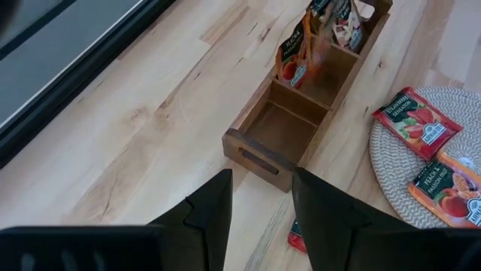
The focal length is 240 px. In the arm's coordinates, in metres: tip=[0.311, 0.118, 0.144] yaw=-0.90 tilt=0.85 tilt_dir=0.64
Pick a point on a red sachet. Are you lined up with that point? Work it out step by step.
Red sachet: pixel (409, 117)
Where the gripper would land if it went straight down: (248, 230)
Offset right in the picture ≈ 0.181 m
Offset up in the picture ≈ 0.116 m
Picture right, in the arm's axes = (cos(yaw), sin(yaw)) = (cos(-0.90), sin(-0.90)) = (0.622, -0.783)
Picture up, in the arm's axes = (-sin(yaw), cos(yaw)) = (0.783, 0.622)
Move = offset right * picture right + offset up * picture up = 0.181 * (0.622, -0.783) + 0.116 * (0.783, 0.622) = (0.203, -0.070) m
Goal = tip + move = (0.311, 0.118) + (0.203, -0.070) = (0.514, 0.048) m
Distance to move = sqrt(0.203^2 + (-0.070)^2) = 0.215 m
Lined up (within 0.02 m)? 0.215 >= 0.02, so no
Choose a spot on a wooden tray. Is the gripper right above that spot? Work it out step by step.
Wooden tray: pixel (273, 136)
Where the gripper would land if it went straight down: (248, 230)
Offset right in the picture ≈ 0.027 m
Offset up in the picture ≈ 0.096 m
Picture right, in the arm's axes = (cos(yaw), sin(yaw)) = (cos(-0.90), sin(-0.90)) = (0.622, -0.783)
Picture up, in the arm's axes = (-sin(yaw), cos(yaw)) = (0.783, 0.622)
Move = offset right * picture right + offset up * picture up = 0.027 * (0.622, -0.783) + 0.096 * (0.783, 0.622) = (0.092, 0.039) m
Goal = tip + move = (0.311, 0.118) + (0.092, 0.039) = (0.403, 0.157) m
Distance to move = sqrt(0.092^2 + 0.039^2) = 0.100 m
Lined up (within 0.02 m)? 0.100 >= 0.02, so no
